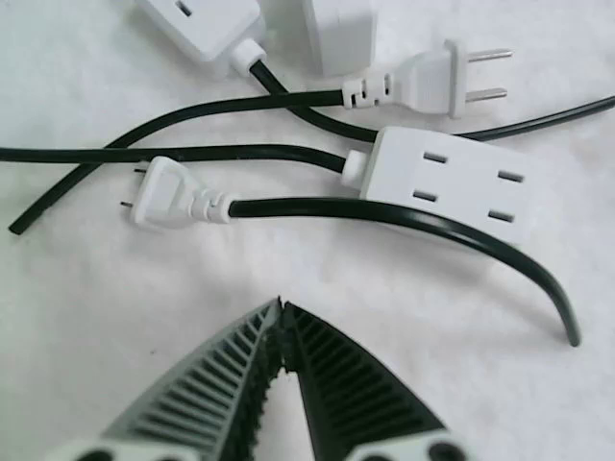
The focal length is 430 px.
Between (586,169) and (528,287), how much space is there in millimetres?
49

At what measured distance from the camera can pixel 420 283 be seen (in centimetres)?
16.4

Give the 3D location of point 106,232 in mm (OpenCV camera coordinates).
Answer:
(-86, 0, 186)

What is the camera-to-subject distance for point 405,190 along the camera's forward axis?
0.15 metres

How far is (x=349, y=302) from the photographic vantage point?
0.17 m

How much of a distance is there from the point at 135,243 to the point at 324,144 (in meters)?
0.09

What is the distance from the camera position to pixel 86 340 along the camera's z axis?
0.593 feet

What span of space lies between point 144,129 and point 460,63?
0.13 meters

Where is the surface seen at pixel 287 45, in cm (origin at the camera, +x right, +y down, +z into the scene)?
(-0.8, -8.0, 18.7)

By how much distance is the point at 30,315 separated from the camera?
7.30 inches

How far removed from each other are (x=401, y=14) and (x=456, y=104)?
50 mm

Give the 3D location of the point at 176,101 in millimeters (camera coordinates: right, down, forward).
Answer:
(-57, -57, 188)

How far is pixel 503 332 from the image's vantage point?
0.517 feet

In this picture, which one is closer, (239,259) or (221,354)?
(221,354)

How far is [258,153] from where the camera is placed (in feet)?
0.53

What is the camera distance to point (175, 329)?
17.6cm

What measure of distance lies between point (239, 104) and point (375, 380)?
0.12 metres

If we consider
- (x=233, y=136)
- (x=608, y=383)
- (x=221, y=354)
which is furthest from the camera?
(x=233, y=136)

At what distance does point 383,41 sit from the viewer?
180 mm

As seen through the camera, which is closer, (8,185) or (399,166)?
(399,166)

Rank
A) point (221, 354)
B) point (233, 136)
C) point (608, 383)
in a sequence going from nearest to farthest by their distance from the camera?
point (221, 354) < point (608, 383) < point (233, 136)

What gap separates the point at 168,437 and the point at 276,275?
0.10m
